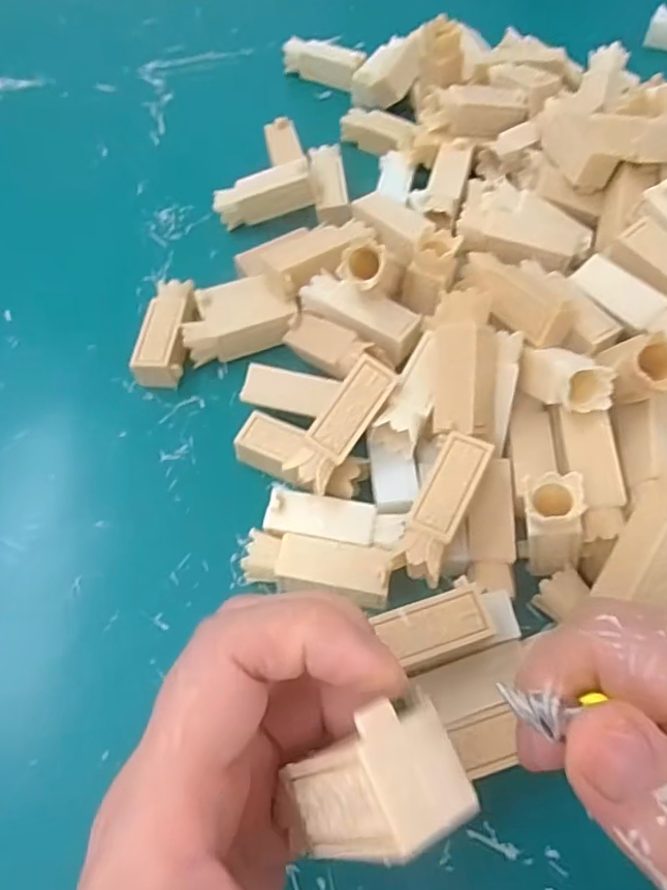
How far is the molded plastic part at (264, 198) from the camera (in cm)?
38.9
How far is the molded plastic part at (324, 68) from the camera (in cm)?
47.9
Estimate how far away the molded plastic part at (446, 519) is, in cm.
26.1
